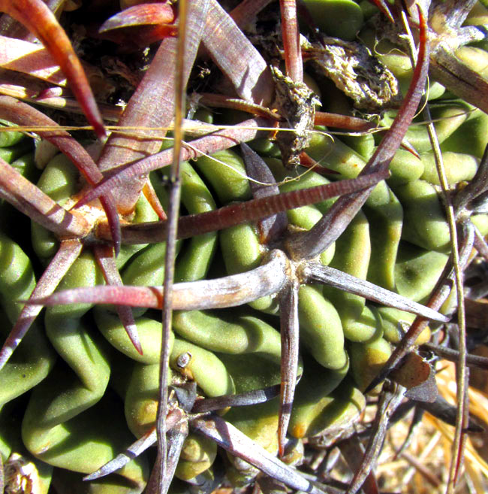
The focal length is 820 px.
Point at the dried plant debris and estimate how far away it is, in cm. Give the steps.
Pixel: (293, 116)
Edges: (290, 79), (296, 165)
Size in the image = sqrt((296 - 290)^2 + (165 - 79)^2) = 86 px
Physical size ≈ 1.5 cm
Distance = focal length * physical size / size in the image = 820 * 1.5 / 86 = 14.3 cm
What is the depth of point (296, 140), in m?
0.14
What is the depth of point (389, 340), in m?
0.17
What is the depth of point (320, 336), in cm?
15.1
